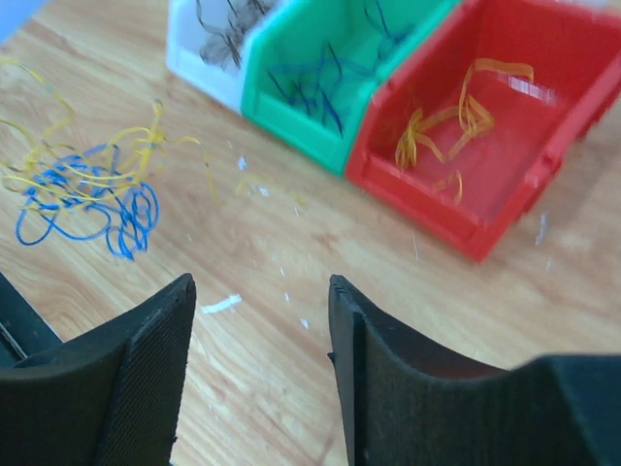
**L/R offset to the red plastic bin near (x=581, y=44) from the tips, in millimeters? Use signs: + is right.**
+218

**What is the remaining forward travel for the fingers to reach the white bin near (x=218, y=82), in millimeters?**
280

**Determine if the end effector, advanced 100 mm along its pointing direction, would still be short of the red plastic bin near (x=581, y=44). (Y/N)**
Y

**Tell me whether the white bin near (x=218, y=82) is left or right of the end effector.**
left

